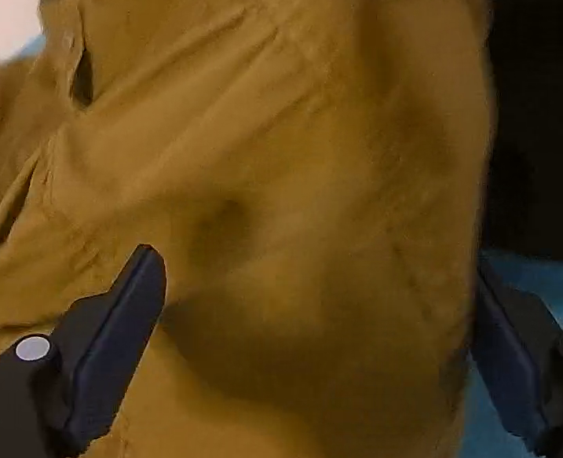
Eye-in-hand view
How far off is point x=104, y=401 from whoever took this picture?
=> 8 cm
Where along the depth axis is point x=502, y=382, counting from the camera?
=> 8 cm
How far is point x=550, y=419 from me, looking through this camera?
=> 6 cm
How far are point x=78, y=376 and point x=550, y=419 from each other?
=> 8 cm
